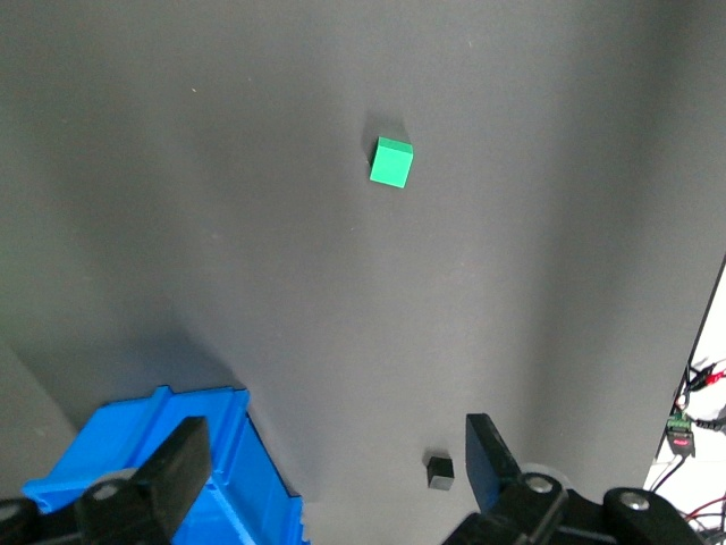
<question>Which is the closer of the two, the black cube at (440, 471) or the green cube at (390, 162)?
A) the black cube
B) the green cube</question>
<answer>B)</answer>
<question>Need depth of the surface at (306, 422) from the camera.
A) 1355 millimetres
B) 959 millimetres
C) 679 millimetres
D) 480 millimetres</question>
<answer>C)</answer>
<question>What depth would a depth sensor at the camera report for the surface at (314, 137)?
A) 449 millimetres
B) 1808 millimetres
C) 3629 millimetres
D) 901 millimetres</question>
<answer>A)</answer>
<question>depth of the surface at (531, 462)
A) 708 millimetres
B) 1385 millimetres</question>
<answer>A)</answer>
<question>does the surface at (217, 374) exceed 400 millimetres in distance from the camera
A) Yes
B) No</question>
<answer>A)</answer>
<question>Which is nearer to the camera, would you say: the surface at (91, 412) or the surface at (383, 263)?
A) the surface at (91, 412)
B) the surface at (383, 263)</question>
<answer>B)</answer>
